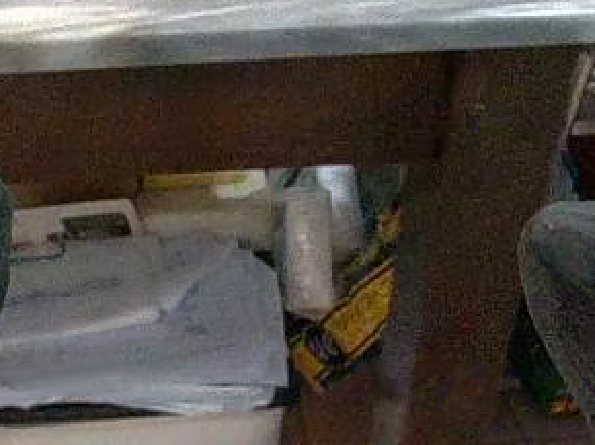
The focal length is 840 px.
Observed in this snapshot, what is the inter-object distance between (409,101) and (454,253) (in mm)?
107

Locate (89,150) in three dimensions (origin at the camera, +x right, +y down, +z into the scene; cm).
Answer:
(-10.1, -3.5, 40.0)

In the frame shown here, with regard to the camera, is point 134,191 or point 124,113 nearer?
point 124,113

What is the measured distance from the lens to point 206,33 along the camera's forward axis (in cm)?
35.6

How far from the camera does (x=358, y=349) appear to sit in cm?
102.6

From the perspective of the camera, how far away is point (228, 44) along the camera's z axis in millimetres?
361

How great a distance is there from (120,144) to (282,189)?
576 mm

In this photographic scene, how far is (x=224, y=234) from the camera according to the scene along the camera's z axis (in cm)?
96.9

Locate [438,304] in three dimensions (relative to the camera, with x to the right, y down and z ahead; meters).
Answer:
(0.081, 0.047, 0.503)

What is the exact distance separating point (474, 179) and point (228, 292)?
49.8cm

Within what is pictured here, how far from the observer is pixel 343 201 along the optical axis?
1.010 m

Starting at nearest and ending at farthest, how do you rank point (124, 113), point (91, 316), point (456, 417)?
point (124, 113) < point (456, 417) < point (91, 316)

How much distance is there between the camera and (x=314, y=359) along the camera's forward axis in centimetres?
107.2

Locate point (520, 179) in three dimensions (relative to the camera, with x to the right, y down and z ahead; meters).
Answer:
(0.117, -0.023, 0.452)

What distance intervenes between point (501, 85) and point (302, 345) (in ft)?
2.280

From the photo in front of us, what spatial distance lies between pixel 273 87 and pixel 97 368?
1.749 feet

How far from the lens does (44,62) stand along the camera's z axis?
0.354 meters

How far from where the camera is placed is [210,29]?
14.04 inches

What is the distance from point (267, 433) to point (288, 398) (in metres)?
0.067

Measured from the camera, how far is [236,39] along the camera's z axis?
36.1 cm

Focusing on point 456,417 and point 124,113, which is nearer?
point 124,113

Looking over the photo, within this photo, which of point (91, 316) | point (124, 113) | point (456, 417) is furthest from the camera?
point (91, 316)

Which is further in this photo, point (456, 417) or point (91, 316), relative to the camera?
point (91, 316)
